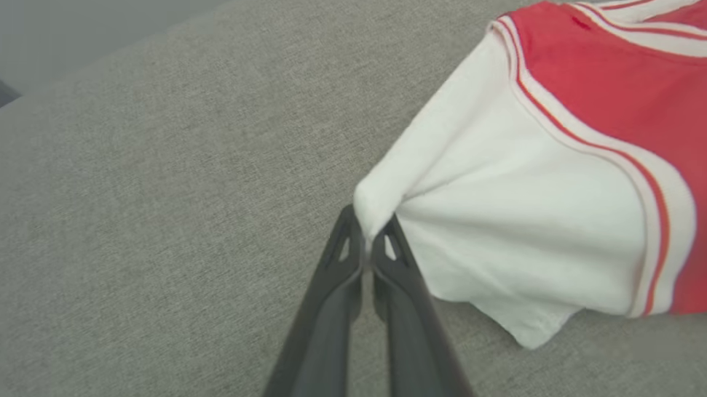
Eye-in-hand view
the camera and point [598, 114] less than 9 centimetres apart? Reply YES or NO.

NO.

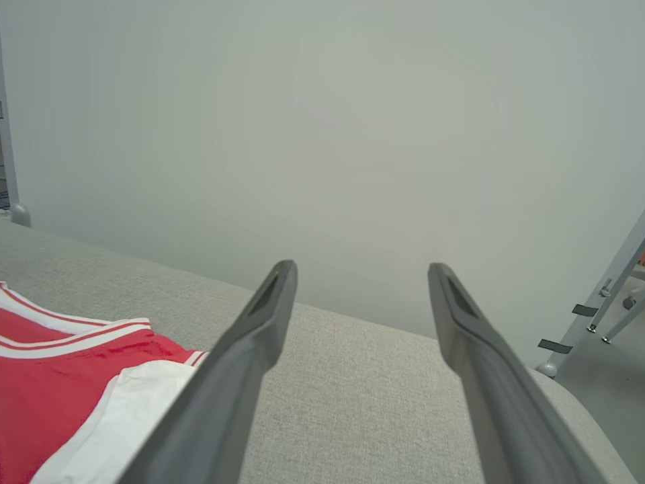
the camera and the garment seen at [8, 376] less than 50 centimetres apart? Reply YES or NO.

YES.

